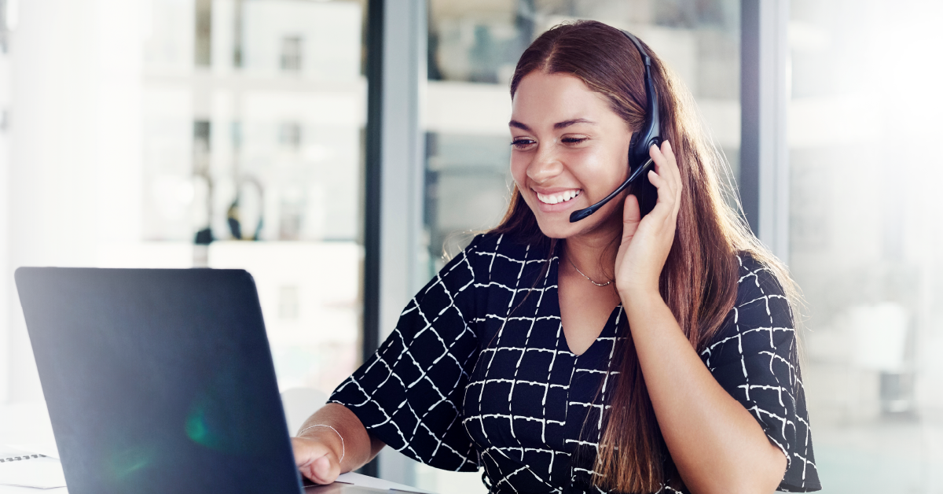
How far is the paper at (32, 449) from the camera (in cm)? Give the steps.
Endpoints: (0, 444), (58, 451)
Actual size ≈ 9.1 cm
Apparent size = √((58 - 0)² + (451 - 444)²) = 58 px
Focal length ≈ 760 px
Distance = focal length × actual size / apparent size = 760 × 9.1 / 58 = 119.2 cm
